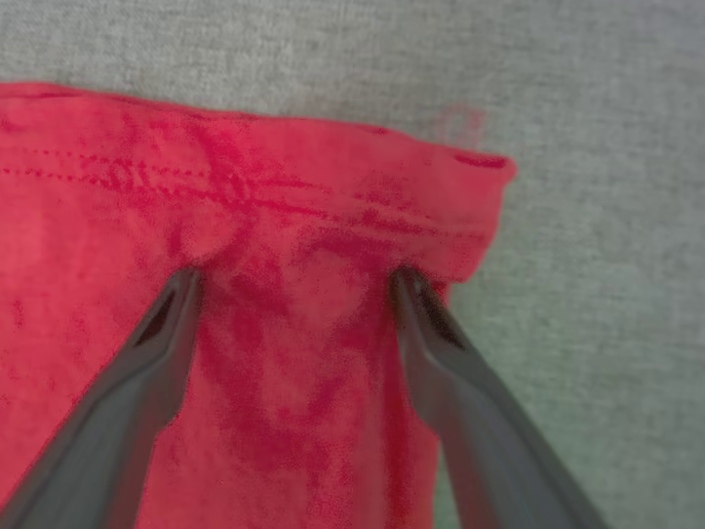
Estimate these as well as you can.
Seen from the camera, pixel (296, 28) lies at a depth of 11.9 cm.
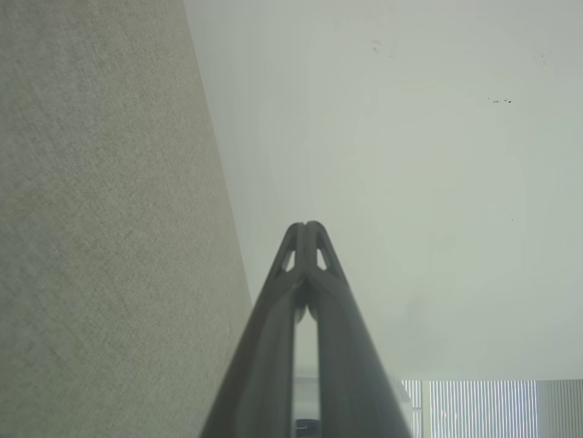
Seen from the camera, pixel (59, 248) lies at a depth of 16.1 cm.
